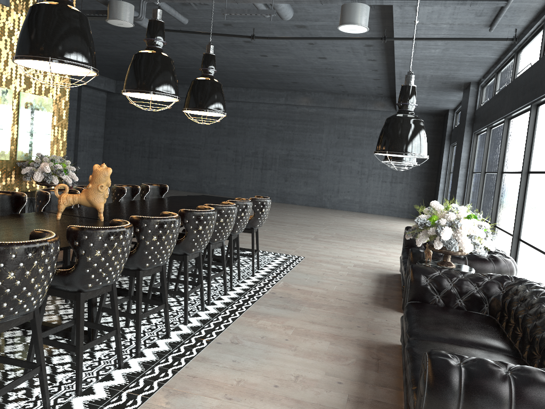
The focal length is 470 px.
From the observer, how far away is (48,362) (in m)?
3.42

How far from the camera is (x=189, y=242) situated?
14.4ft

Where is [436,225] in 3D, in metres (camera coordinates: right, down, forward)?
(1.59, 0.25, 4.59)

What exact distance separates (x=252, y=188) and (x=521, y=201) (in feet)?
43.8

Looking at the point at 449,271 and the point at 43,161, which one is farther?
the point at 43,161

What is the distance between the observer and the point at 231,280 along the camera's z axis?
5.79m

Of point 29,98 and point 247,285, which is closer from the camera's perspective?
point 247,285

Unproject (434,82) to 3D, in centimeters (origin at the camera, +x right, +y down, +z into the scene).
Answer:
(381, -276, 1110)

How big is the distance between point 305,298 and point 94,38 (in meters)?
9.89

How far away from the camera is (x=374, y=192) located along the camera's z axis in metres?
17.6

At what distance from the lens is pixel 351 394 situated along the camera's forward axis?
341 cm

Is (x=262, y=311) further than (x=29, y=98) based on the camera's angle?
No

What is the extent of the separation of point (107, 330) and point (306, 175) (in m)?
15.1

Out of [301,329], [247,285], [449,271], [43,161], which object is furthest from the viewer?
[43,161]

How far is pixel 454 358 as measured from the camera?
2.23 m

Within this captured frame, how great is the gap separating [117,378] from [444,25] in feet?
20.8

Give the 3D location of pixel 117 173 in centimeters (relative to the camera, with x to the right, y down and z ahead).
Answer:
(-666, -114, 2034)

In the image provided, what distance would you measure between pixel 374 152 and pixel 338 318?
232cm

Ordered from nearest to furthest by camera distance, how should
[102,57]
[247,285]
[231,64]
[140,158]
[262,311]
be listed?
1. [262,311]
2. [247,285]
3. [231,64]
4. [102,57]
5. [140,158]

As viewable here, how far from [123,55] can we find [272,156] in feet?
22.2

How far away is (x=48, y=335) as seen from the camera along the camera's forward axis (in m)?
3.26

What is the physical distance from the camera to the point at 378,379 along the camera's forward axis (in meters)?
3.69

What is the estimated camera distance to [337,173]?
1791 centimetres
